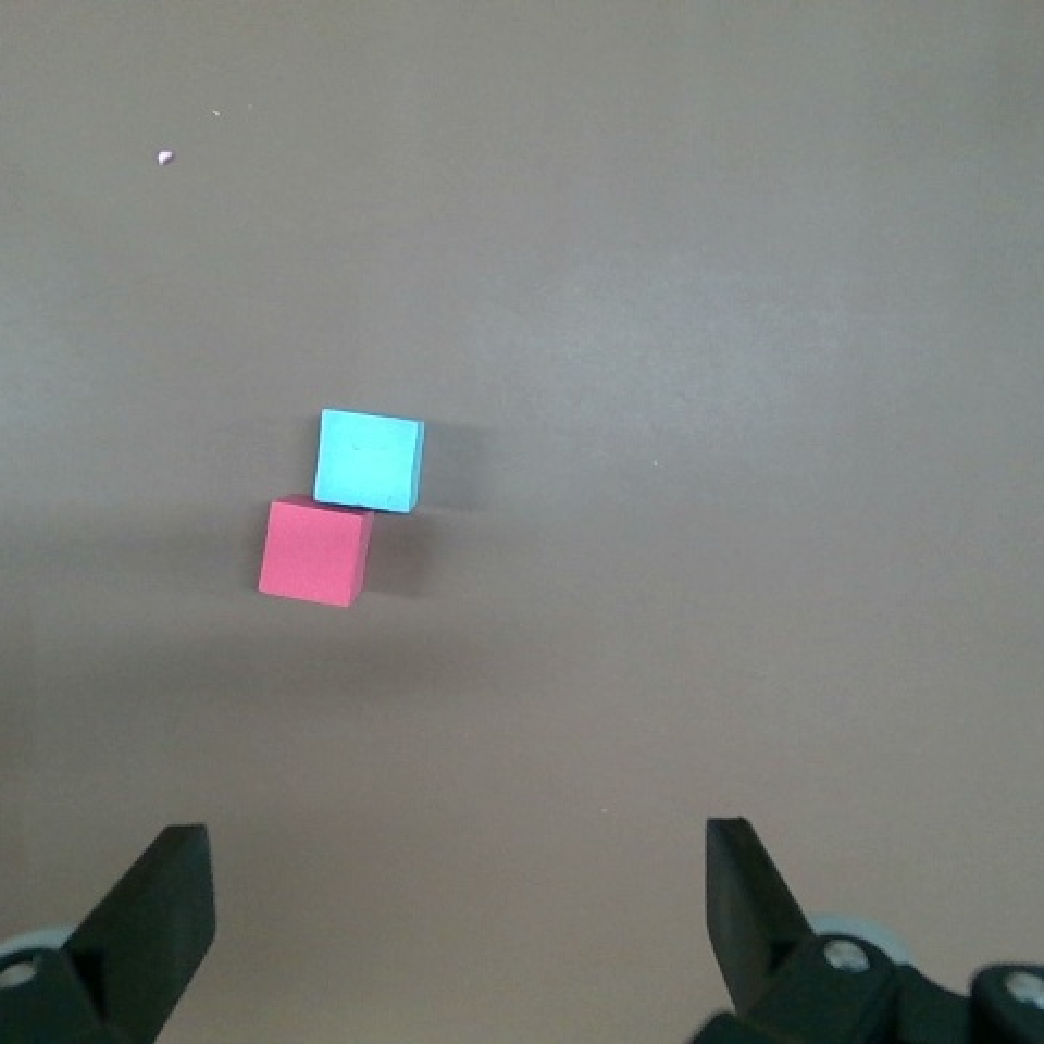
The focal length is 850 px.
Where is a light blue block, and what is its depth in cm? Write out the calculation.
Location: (368, 455)
Edge pixels: (318, 454), (420, 468)
Size in pixels = √((420 − 318)² + (468 − 454)²) = 103 px
Actual size ≈ 6.5 cm
Distance from the camera = focal length × actual size ÷ size in pixels = 850 × 6.5 ÷ 103 = 53.6 cm
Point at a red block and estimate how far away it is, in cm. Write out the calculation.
Location: (316, 542)
Edge pixels: (265, 542), (366, 558)
Size in pixels = √((366 − 265)² + (558 − 542)²) = 102 px
Actual size ≈ 6.5 cm
Distance from the camera = focal length × actual size ÷ size in pixels = 850 × 6.5 ÷ 102 = 54.2 cm
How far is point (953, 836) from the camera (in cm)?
62.4
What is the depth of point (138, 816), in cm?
61.8
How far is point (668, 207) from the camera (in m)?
0.570
